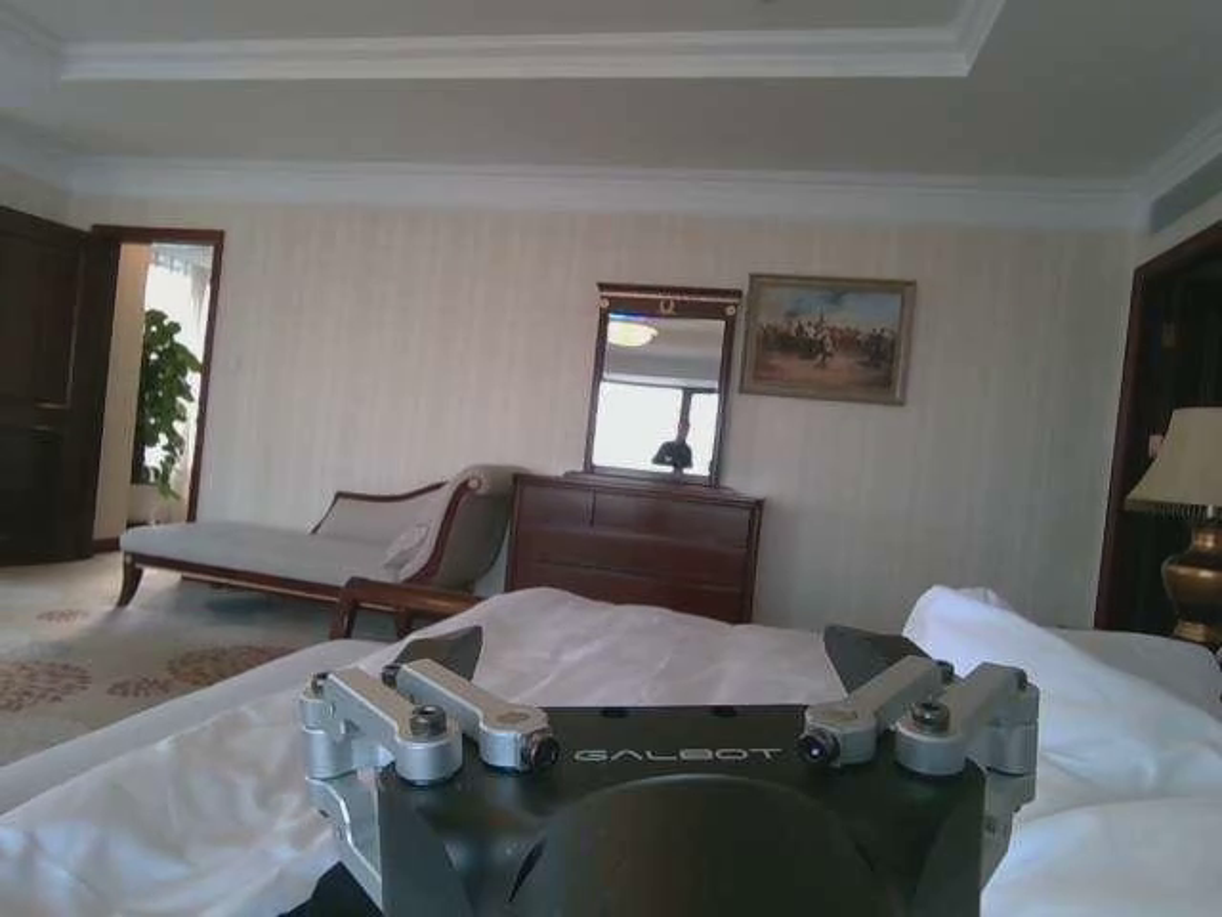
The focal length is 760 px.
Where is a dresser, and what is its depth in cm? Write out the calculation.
Location: (613, 539)
Opposite edges: (510, 531), (755, 558)
Apparent size = sqrt((755 - 510)**2 + (558 - 531)**2) = 246 px
Physical size ~ 111.4 cm
Depth = focal length * physical size / apparent size = 760 * 111.4 / 246 = 344.2 cm
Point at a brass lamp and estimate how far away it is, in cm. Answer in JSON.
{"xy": [1180, 486], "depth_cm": 217.7}
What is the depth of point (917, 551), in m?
3.578
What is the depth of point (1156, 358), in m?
3.233
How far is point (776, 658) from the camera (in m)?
1.515
